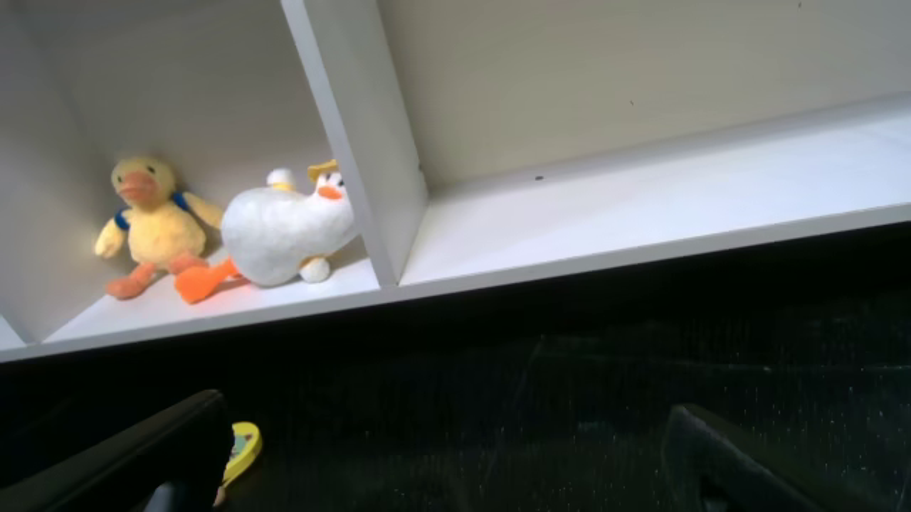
**If I poke the white bird plush at x=286, y=228 on its right side, will it slide toward the centre of the photo?**
no

**After spinning the image a full circle, would the white bird plush at x=286, y=228 lie left or right of centre?**
left

